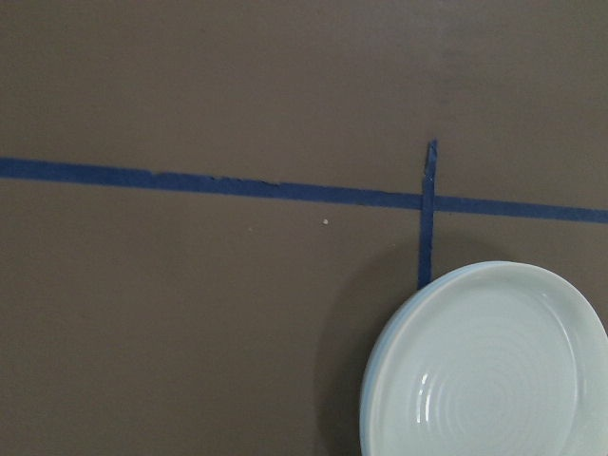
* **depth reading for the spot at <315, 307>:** 11 inches
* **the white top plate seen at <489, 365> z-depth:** 12 inches
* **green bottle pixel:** not in the image
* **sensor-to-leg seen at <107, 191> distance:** not found
